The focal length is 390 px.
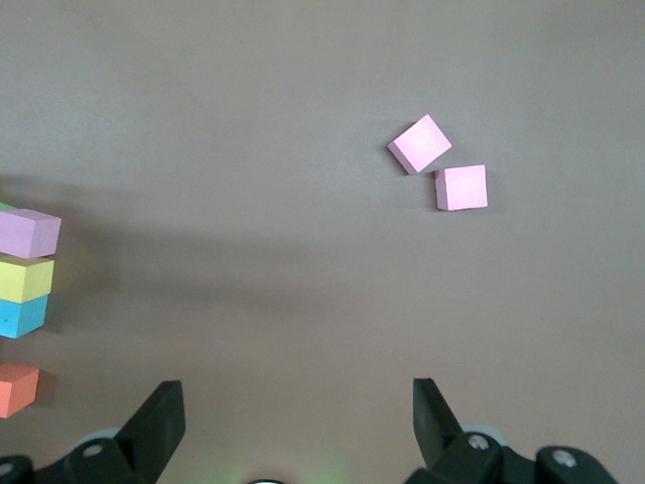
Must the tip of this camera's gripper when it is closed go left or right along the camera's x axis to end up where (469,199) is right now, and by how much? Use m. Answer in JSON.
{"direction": "right", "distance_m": 0.223}

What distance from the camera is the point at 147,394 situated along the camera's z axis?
68.6cm

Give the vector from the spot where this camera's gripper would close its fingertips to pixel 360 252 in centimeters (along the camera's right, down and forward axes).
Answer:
(6.9, -4.5, 48.2)

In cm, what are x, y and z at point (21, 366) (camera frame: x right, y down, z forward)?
(-53.1, 21.5, 67.7)

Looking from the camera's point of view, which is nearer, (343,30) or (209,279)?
(343,30)

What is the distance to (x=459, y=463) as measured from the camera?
3.78 inches

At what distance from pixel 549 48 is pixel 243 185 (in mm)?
525

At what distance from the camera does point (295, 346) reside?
2.195 feet

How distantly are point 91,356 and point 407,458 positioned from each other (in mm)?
588

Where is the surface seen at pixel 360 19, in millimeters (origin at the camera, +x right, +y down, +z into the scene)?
(55, -347, 599)

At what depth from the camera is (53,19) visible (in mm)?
608

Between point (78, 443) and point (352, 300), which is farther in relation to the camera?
point (78, 443)

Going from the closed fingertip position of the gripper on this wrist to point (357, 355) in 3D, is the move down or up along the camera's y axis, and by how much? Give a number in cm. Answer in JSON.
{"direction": "down", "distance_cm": 13.2}

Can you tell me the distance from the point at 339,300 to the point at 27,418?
603mm

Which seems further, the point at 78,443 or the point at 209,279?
the point at 78,443

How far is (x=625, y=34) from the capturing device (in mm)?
592

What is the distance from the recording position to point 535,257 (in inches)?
25.26

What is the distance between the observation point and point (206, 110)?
24.45 inches

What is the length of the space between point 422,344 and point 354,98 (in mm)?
422

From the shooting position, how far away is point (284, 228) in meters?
0.644

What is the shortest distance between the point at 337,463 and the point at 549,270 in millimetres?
498

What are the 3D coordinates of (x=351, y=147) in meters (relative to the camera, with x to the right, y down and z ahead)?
(0.042, -0.153, 0.625)

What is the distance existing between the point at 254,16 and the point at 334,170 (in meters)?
0.268

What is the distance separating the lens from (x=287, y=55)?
60.8cm

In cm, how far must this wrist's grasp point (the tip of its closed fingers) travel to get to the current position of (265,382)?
55.4
